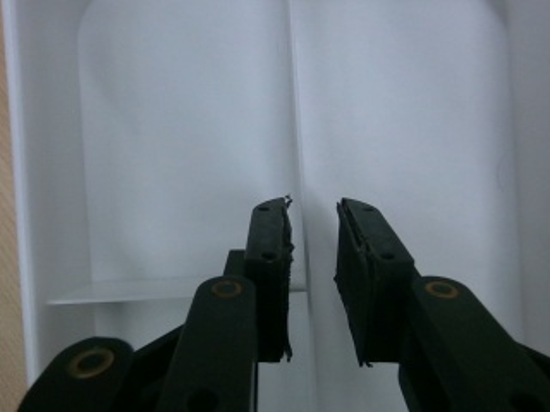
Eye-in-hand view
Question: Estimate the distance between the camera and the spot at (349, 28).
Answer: 13.1 cm.

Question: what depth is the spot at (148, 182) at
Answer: 13.7 cm.

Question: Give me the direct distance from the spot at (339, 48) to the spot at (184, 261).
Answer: 9.4 cm.

